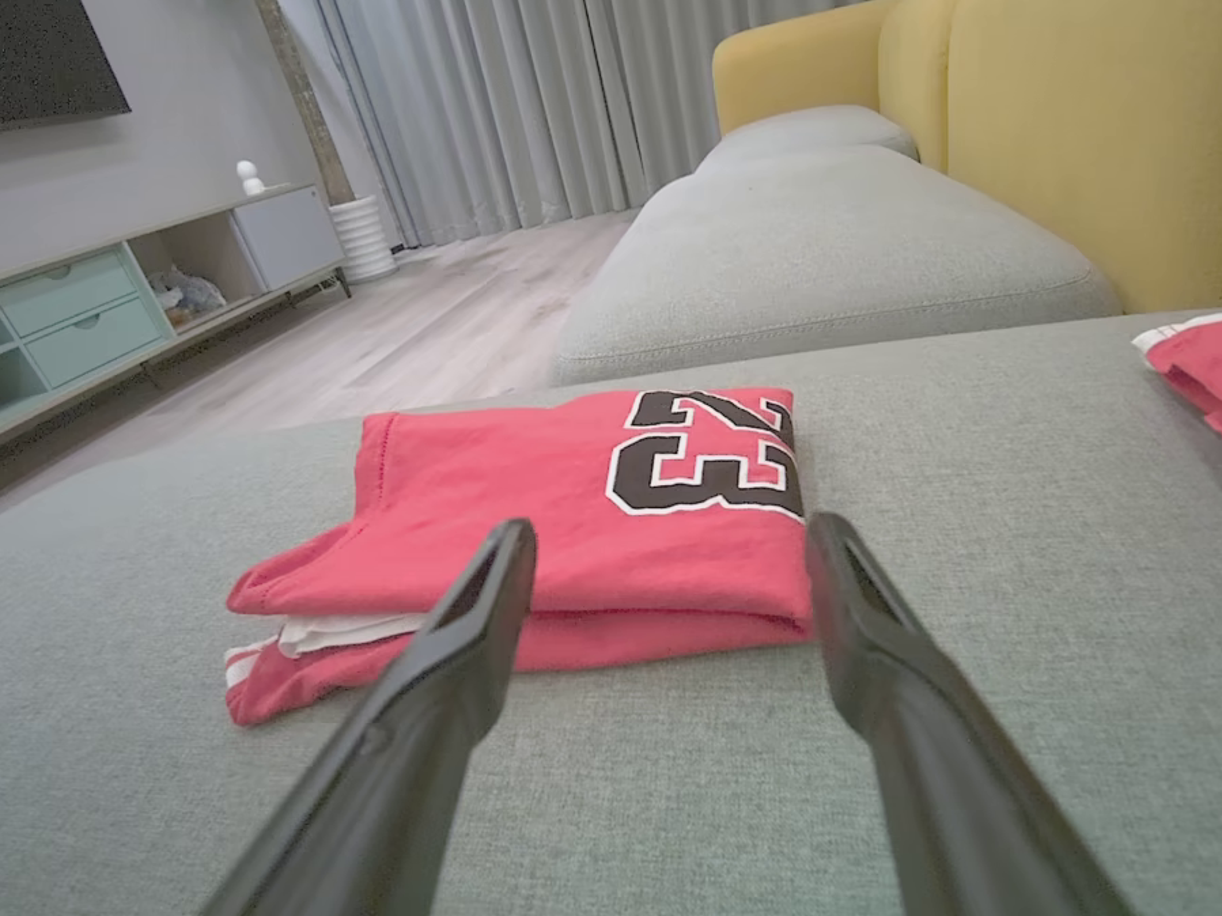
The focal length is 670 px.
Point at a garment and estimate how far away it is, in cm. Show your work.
Location: (644, 474)
Edge pixels: (241, 580), (801, 496)
Apparent span = √((801 - 241)² + (580 - 496)²) = 566 px
True span ≈ 21.4 cm
Depth = focal length · true span / apparent span = 670 · 21.4 / 566 = 25.3 cm
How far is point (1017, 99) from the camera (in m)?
0.917
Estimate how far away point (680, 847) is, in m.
0.174
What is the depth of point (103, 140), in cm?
225.3
